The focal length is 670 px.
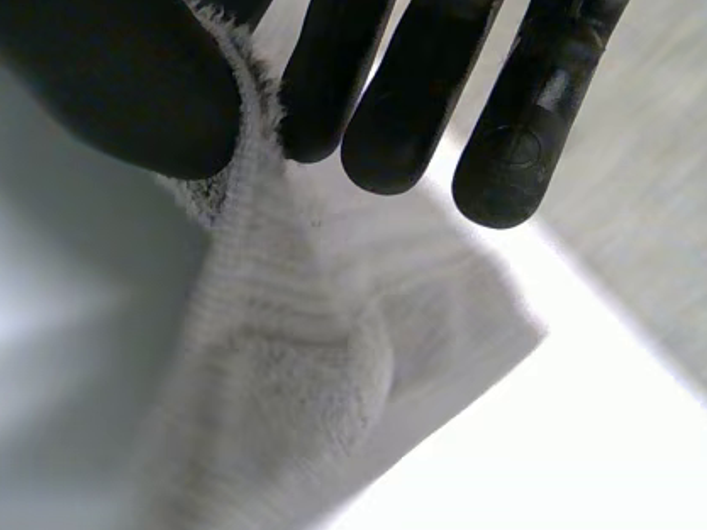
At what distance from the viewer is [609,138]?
576mm

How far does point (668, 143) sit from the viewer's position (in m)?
0.562

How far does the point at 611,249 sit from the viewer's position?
0.589 m

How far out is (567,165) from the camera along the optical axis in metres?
0.590

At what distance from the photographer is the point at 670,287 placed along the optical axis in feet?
1.898

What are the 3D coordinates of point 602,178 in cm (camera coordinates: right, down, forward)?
(20.9, -7.4, 58.3)

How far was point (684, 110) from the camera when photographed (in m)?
0.555

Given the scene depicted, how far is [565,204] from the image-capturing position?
59.5 centimetres

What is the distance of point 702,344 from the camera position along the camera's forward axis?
22.73 inches

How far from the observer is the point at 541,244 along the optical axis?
613mm

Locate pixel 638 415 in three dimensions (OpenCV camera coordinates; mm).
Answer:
(239, 126, 602)

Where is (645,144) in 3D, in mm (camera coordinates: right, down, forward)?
(239, -100, 568)

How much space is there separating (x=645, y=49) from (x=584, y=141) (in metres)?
0.087
